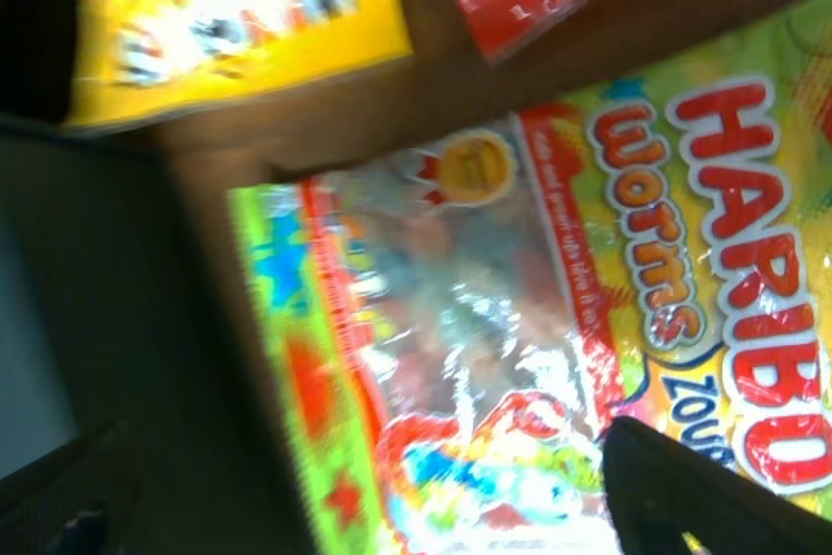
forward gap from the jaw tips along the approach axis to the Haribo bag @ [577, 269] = 54 mm
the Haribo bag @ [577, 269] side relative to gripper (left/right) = right
